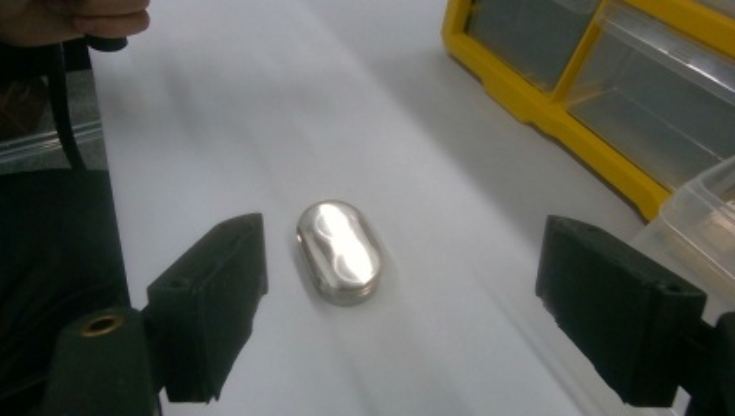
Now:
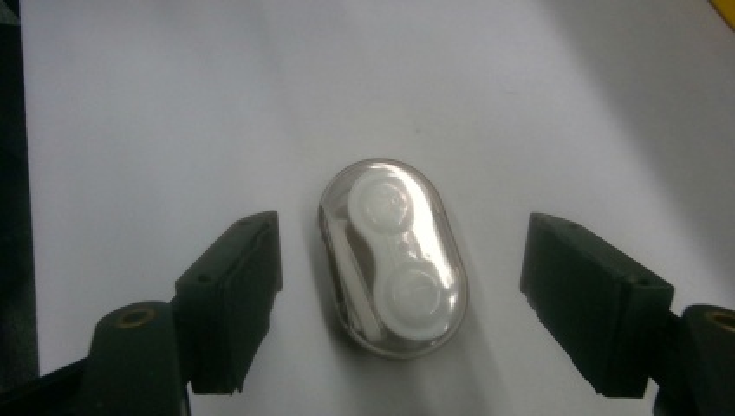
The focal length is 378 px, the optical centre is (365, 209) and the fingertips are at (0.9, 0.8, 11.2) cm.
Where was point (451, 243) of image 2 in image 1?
[373, 240]
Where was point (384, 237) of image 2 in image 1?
[334, 238]
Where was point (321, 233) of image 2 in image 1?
[300, 242]
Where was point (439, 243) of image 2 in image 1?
[365, 238]
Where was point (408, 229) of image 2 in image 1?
[348, 233]
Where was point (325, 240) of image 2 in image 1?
[302, 245]
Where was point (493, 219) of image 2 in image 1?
[399, 231]
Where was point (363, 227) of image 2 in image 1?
[322, 235]
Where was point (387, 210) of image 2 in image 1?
[335, 223]
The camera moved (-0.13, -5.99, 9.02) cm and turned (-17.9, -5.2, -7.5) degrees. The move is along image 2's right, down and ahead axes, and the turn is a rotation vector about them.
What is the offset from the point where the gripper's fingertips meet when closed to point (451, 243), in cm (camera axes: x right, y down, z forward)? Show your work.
Match in image 1: (373, 240)
Lens distortion: small
Without the rotation = (373, 240) rotated by (17.9, 5.2, 7.5) degrees = (412, 123)
Parallax in y = 123 − 243 = -120 px
Pixels from centre = 123 − 209 = -86 px
Depth = (focal length × move down − pixels from centre × move ahead) / parallax = (378 × (-5.99) − (-86) × 9.02) / (-120) = (-2264.22 − (-775.72)) / (-120) = -1488.5 / (-120) = 12.4 cm
Right of the camera = (x − centre x) × depth / focal length = (451 − 365) × 12.4 / 378 = 2.8 cm
Down from the camera = (y − centre y) × depth / focal length = (243 − 209) × 12.4 / 378 = 1.1 cm
From the fingertips = (right, down, depth) − fingertips = (2.8, 1.1, 12.4) − (0.9, 0.8, 11.2) = (1.9, 0.3, 1.2) cm
Is that point where the fingertips would close? maybe
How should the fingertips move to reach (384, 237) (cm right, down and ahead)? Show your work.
Match in image 1: (334, 238)
Lens distortion: small
Without the rotation = (334, 238) rotated by (17.9, 5.2, 7.5) degrees = (373, 116)
Parallax in y = 116 − 237 = -121 px
Pixels from centre = 116 − 209 = -93 px
Depth = (focal length × move down − pixels from centre × move ahead) / parallax = (378 × (-5.99) − (-93) × 9.02) / (-121) = (-2264.22 − (-838.86)) / (-121) = -1425.36 / (-121) = 11.8 cm
Right of the camera = (x − centre x) × depth / focal length = (384 − 365) × 11.8 / 378 = 0.6 cm
Down from the camera = (y − centre y) × depth / focal length = (237 − 209) × 11.8 / 378 = 0.9 cm
From the fingertips = (right, down, depth) − fingertips = (0.6, 0.9, 11.8) − (0.9, 0.8, 11.2) = (-0.3, 0.1, 0.6) cm
Is that point where the fingertips would close? yes
